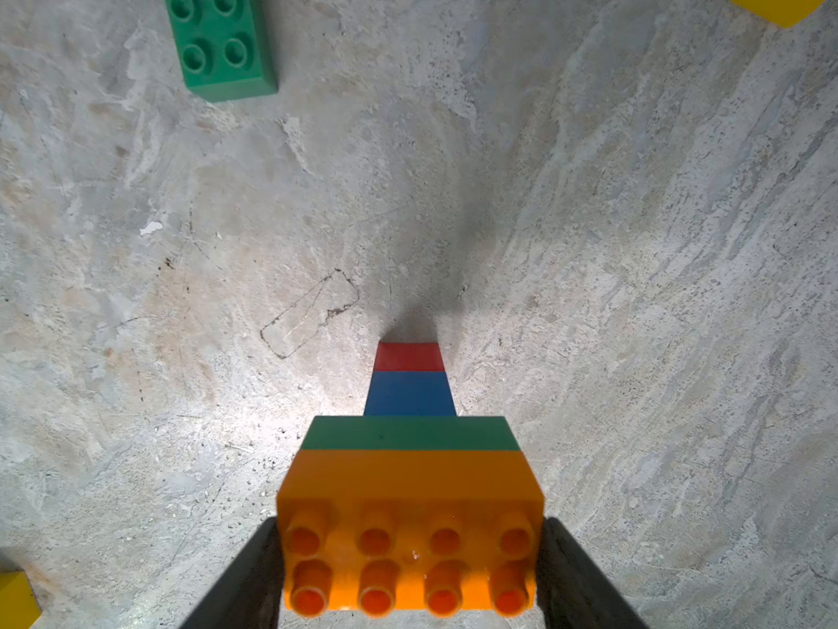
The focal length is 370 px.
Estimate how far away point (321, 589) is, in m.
0.087
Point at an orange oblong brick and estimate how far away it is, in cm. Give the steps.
Pixel: (410, 535)
Edges: (280, 532), (538, 533)
Apparent span = sqrt((538 - 280)^2 + (533 - 532)^2) = 258 px
Physical span ≈ 6.0 cm
Distance = focal length * physical span / apparent span = 370 * 6.0 / 258 = 8.6 cm
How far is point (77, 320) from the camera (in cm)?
18.9
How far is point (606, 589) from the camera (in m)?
0.072
